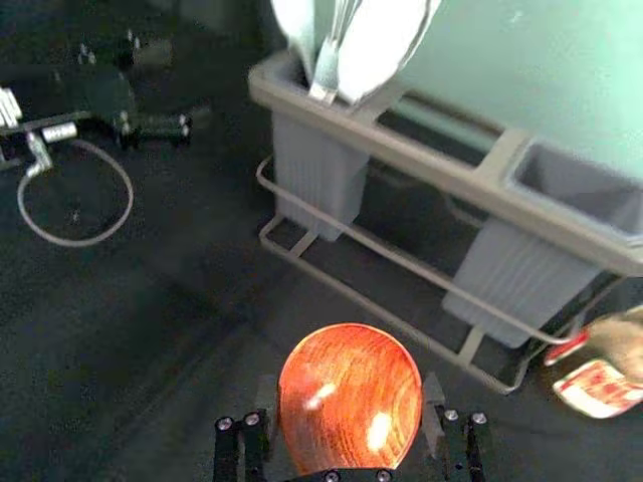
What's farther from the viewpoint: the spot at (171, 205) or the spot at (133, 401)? spot at (171, 205)
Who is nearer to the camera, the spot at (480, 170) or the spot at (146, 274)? spot at (480, 170)
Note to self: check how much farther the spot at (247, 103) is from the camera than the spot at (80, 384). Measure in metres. 0.197
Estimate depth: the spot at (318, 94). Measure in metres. 0.246
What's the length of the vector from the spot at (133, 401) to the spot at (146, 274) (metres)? 0.105
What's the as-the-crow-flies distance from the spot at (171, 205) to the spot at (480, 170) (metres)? 0.293
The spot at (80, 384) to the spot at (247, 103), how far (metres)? 0.349
